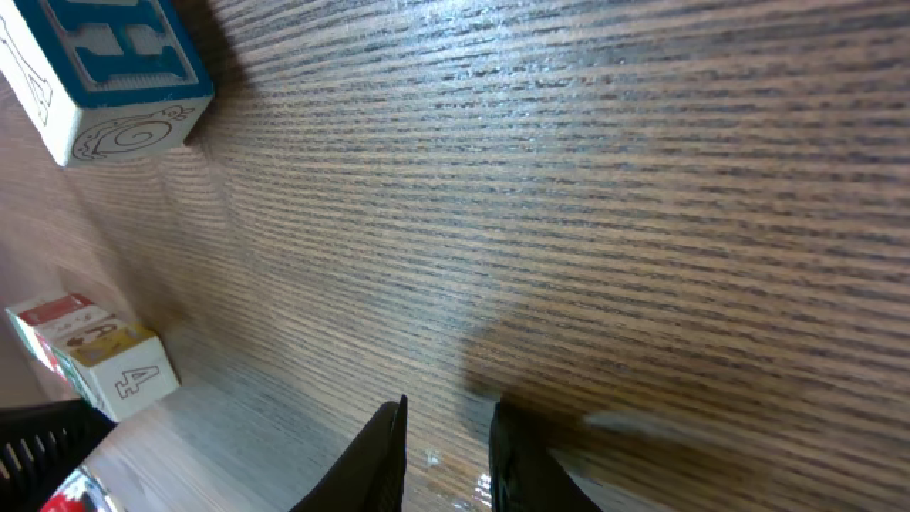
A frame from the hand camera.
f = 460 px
- the blue-faced cube depth along approach from fingertips: 2.8 centimeters
- required lateral move for the blue-faced cube: left
